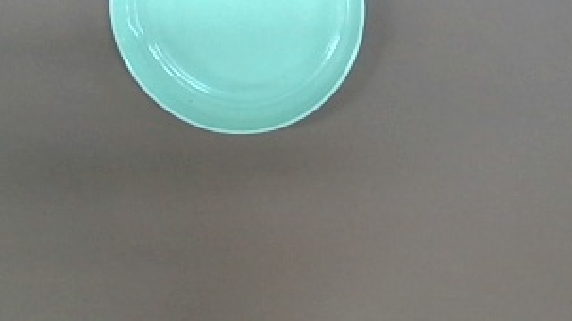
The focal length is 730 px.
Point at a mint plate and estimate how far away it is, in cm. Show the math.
Pixel: (238, 4)
Edge pixels: (110, 6), (365, 6)
Size in the image = 365 - 110 = 255 px
Real size: about 19.9 cm
Distance from the camera = focal length * real size / size in the image = 730 * 19.9 / 255 = 57.0 cm
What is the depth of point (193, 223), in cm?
63.7
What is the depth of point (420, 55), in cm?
59.4
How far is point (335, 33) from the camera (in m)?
0.58
